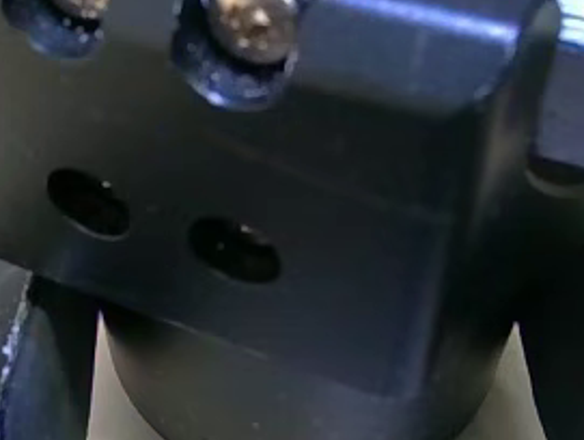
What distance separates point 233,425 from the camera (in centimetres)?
7.7

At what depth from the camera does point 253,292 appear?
0.054m

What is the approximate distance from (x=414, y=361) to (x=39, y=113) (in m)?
0.028

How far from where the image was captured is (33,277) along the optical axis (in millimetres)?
68

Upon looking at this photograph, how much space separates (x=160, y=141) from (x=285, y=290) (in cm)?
1.2

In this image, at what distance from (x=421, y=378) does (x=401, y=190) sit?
1.4 cm

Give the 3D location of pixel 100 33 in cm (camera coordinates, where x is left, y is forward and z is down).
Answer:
(1.1, 4.7, -1.1)

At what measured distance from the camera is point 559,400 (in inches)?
3.10

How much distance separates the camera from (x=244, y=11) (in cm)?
4.7

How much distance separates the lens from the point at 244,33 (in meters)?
0.048

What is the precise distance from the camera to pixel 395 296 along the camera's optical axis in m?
0.050

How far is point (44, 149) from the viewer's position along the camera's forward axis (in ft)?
0.179

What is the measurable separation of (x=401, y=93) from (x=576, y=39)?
0.013 metres

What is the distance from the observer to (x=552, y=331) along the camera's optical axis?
0.260ft

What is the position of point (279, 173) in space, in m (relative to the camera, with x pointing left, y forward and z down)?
(0.001, 0.050, -0.003)

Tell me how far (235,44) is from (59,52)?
1.1 centimetres

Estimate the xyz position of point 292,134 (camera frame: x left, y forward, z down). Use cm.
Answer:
(0.0, 4.8, -0.5)
